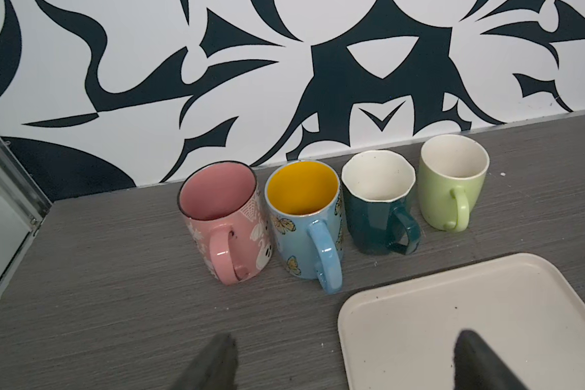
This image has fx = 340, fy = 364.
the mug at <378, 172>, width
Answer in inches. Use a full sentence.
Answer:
The real-world width of the mug at <378, 172> is close to 2.8in.
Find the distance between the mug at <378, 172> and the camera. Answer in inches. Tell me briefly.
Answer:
The mug at <378, 172> appears at a camera distance of 17.0in.
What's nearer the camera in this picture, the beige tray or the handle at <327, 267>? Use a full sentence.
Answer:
Of the beige tray and the handle at <327, 267>, the shallower in depth is the handle.
